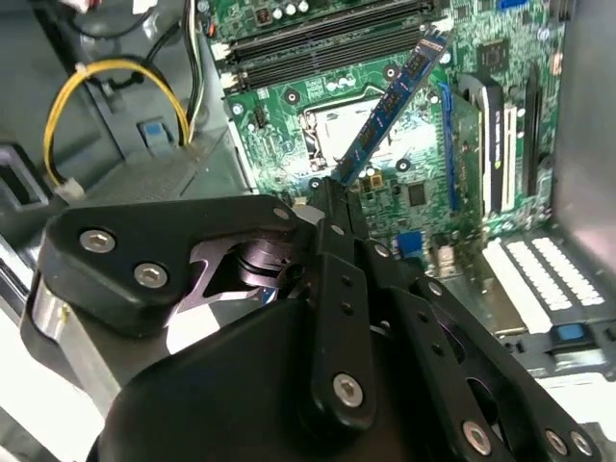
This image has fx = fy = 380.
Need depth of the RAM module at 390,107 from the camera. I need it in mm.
168 millimetres
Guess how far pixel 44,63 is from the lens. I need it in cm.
25.7 centimetres
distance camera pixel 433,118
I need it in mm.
296 millimetres
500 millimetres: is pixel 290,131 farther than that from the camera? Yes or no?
no
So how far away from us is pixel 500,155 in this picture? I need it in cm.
23.6 centimetres
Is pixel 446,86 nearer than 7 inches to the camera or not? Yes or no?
no
